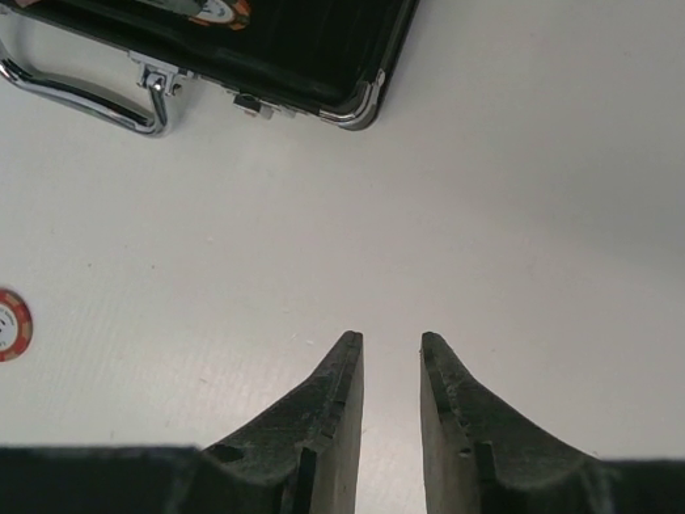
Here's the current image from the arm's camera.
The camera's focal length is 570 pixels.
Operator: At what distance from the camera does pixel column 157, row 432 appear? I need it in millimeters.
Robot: 308 mm, roughly.
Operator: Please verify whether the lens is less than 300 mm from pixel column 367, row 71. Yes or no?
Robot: yes
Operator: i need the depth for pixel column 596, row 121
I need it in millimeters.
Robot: Roughly 242 mm from the viewpoint.
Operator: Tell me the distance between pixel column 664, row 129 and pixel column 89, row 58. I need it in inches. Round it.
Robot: 11 in or so.
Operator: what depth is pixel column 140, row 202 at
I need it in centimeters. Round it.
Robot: Estimated at 30 cm.
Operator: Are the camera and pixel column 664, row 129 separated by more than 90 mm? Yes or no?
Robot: yes
